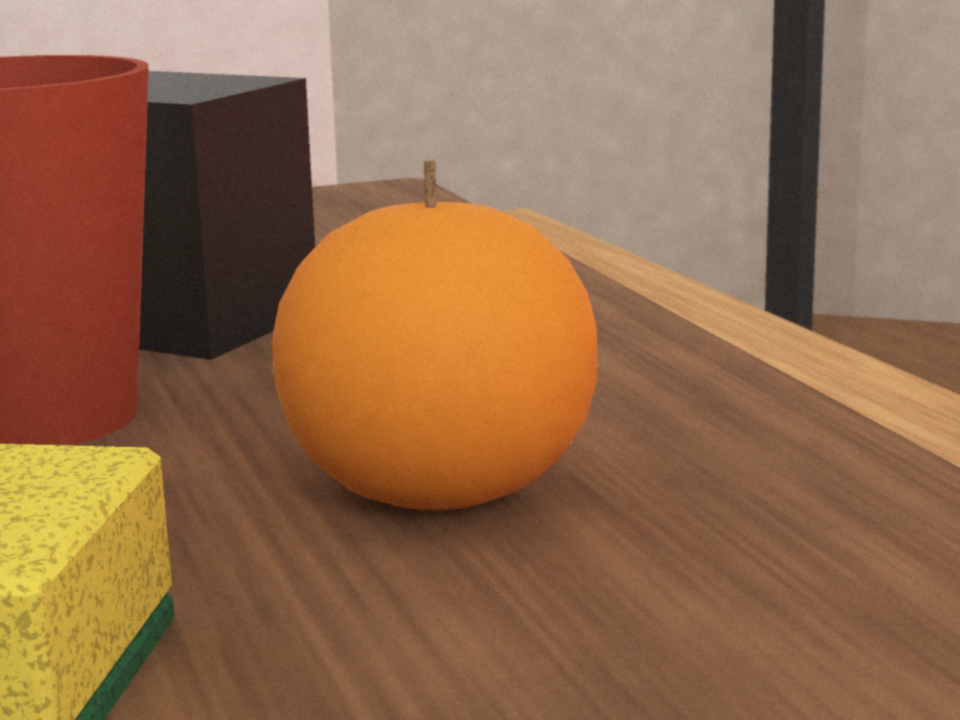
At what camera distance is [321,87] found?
94.1 cm

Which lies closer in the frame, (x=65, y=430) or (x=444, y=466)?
(x=444, y=466)

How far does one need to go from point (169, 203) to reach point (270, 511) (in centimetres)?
13.9

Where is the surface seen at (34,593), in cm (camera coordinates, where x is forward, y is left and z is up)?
(25.1, 6.9, -3.6)

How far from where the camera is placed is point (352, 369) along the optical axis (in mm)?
335

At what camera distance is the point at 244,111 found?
0.484 m

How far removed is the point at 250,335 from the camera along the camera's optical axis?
50.0 cm

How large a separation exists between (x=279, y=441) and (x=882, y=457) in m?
0.151

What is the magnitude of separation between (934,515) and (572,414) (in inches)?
3.31

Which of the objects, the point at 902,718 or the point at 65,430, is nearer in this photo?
the point at 902,718

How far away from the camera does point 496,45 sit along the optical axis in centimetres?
304.3

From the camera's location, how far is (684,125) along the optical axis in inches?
116.99

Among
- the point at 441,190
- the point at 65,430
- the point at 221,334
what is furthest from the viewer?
the point at 441,190

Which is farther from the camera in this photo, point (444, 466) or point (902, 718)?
point (444, 466)

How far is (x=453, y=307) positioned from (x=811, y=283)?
2.366 meters

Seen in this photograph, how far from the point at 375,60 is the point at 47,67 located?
273.8cm

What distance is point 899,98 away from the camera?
9.299ft

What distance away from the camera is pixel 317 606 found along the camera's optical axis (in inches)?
12.68

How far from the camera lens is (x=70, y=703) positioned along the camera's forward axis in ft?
0.865

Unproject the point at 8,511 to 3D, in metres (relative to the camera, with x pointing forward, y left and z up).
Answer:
(0.278, 0.081, -0.026)

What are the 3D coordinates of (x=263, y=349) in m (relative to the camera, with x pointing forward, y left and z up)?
(0.493, 0.066, 0.003)

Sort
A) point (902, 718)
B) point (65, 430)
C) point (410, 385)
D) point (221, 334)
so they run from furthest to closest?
point (221, 334)
point (65, 430)
point (410, 385)
point (902, 718)

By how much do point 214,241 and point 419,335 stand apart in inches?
6.45
